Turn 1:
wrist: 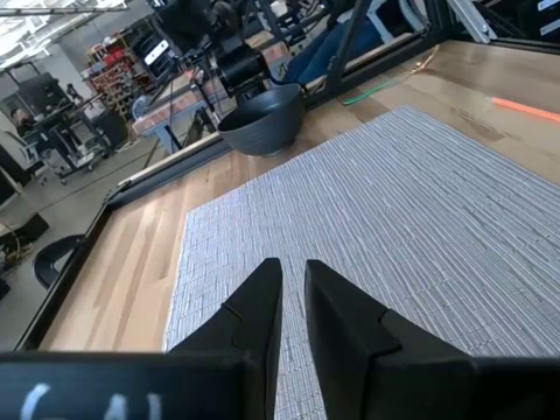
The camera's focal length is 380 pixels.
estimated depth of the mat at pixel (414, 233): 32.9 cm
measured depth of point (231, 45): 59.9 cm
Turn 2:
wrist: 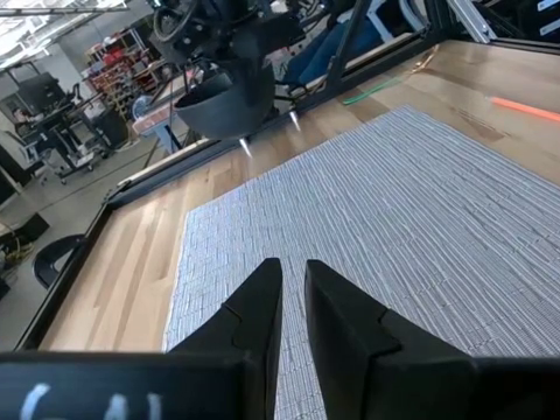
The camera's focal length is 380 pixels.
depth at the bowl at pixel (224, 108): 45.3 cm
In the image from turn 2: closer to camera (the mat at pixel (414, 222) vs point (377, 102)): the mat at pixel (414, 222)
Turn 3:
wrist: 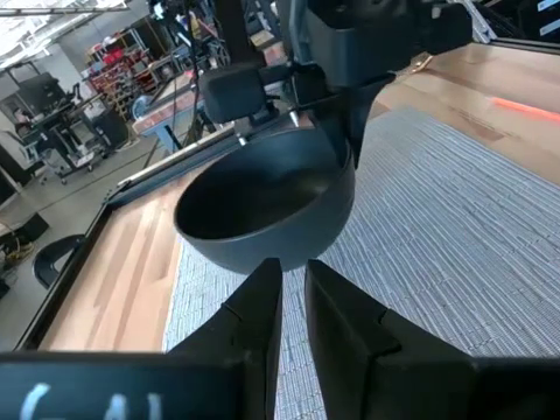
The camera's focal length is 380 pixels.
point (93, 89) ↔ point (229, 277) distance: 480.1 cm
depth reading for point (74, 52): 430.0 cm
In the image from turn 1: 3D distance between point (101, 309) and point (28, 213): 433.5 cm
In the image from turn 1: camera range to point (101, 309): 47.0 cm
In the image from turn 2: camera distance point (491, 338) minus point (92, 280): -32.5 cm
